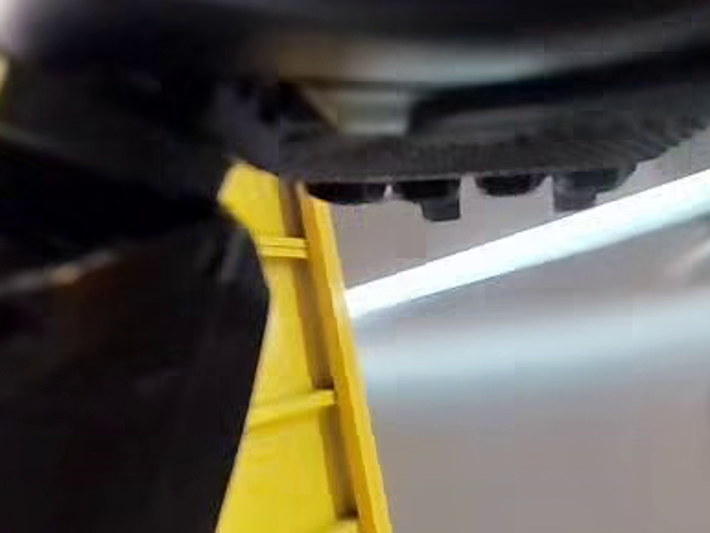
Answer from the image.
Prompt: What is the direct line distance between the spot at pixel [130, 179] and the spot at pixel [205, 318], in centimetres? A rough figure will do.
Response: 2

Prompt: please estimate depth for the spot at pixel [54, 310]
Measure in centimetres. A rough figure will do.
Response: 6

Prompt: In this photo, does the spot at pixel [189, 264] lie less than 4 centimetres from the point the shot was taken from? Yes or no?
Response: no

